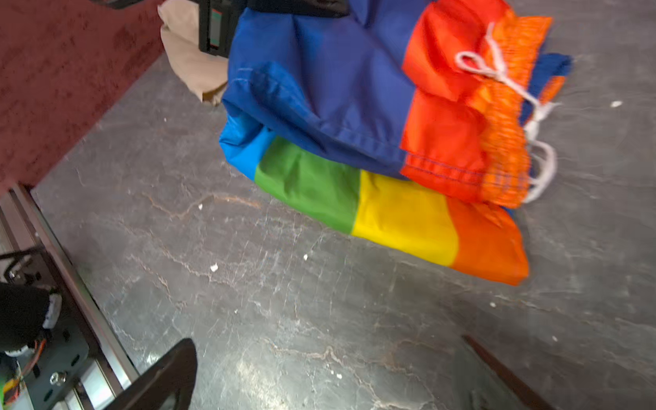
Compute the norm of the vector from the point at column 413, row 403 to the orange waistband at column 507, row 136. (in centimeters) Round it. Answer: 19 centimeters.
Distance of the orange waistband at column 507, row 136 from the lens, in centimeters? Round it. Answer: 20 centimeters.
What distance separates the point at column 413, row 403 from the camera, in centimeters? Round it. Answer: 19 centimeters.
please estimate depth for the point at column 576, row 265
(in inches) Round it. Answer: 8 inches.
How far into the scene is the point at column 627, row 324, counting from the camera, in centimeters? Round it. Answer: 18 centimeters.
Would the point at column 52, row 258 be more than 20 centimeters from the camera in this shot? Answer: Yes.
